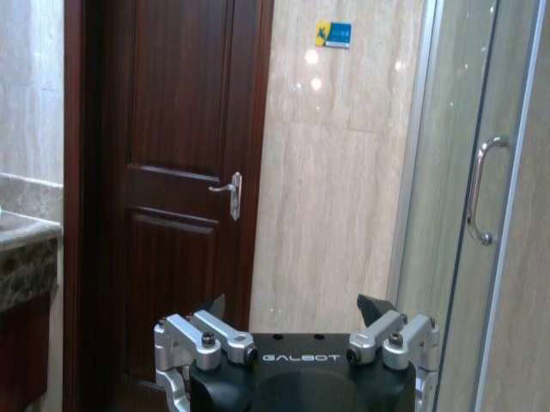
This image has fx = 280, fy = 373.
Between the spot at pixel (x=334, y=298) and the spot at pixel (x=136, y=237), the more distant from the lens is the spot at pixel (x=136, y=237).
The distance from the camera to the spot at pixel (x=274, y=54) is 100.4 centimeters.
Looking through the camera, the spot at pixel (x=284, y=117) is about 101.9 centimeters away.
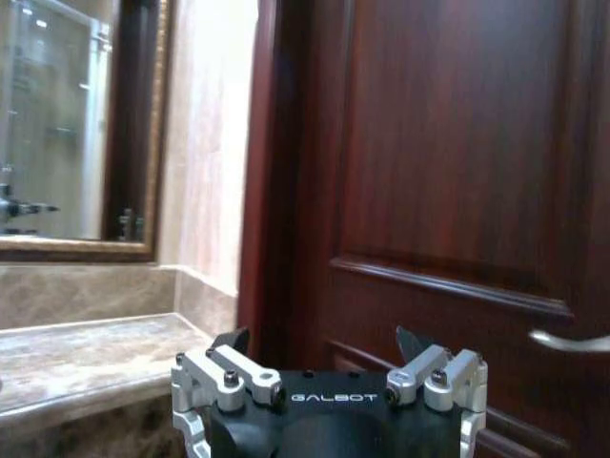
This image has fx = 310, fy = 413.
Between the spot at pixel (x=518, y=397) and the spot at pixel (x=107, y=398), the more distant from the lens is the spot at pixel (x=107, y=398).
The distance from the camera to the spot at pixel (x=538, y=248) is 44.9 centimeters.
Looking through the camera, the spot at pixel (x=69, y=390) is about 56.2 centimeters away.
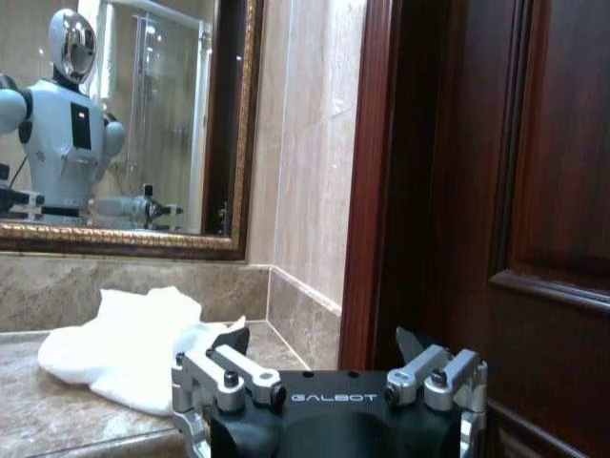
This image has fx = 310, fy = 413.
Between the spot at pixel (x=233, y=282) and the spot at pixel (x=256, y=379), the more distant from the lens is the spot at pixel (x=233, y=282).
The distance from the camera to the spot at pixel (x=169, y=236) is 71.9 centimeters.
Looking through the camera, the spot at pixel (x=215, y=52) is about 176.8 centimeters away.
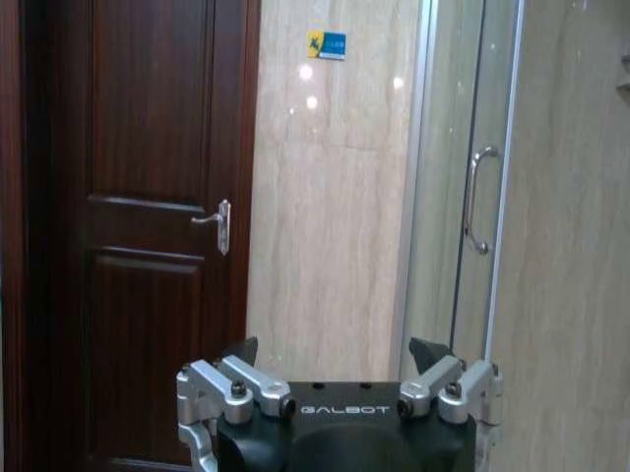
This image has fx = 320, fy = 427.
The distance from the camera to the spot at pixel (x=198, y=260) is 118.2 centimeters.
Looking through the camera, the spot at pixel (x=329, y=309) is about 110.6 centimeters away.
